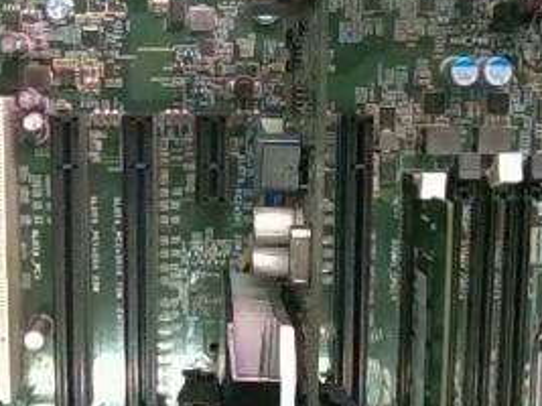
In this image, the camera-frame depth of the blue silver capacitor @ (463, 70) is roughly 22 cm.
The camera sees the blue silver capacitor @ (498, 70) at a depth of 22 cm.
